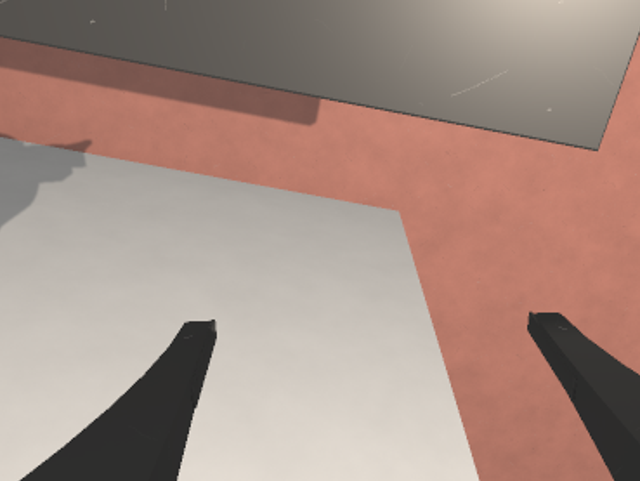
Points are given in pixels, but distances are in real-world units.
Q1. Calculate the distance from pixel [96, 308] to pixel [176, 169]. No need to be exact. Answer in a sentence.
A1. A straight line from pixel [96, 308] to pixel [176, 169] would be 52 centimeters long.

Q2. Find which of pixel [28, 143] and pixel [118, 240] lies farther from the camera. Answer in a sentence.
A2. From the camera's viewpoint, the farther of pixel [28, 143] and pixel [118, 240] is pixel [28, 143].

Q3. Would you say pixel [176, 169] is behind pixel [543, 129], depth-wise, from the camera's view? True or false?
A3. true

